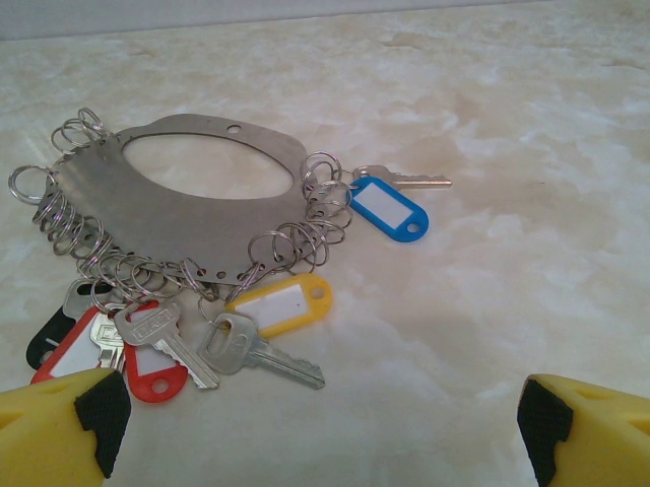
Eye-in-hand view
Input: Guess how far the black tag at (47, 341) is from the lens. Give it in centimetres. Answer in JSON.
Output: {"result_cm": 16.9}
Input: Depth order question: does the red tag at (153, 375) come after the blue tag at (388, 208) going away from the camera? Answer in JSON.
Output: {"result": false}
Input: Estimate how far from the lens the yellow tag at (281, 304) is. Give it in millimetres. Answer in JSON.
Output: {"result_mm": 175}
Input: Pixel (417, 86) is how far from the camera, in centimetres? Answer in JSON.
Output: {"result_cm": 27.9}
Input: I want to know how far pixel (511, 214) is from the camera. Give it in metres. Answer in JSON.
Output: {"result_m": 0.203}
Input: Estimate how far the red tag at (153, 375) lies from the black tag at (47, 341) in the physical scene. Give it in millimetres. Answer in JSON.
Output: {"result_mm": 53}
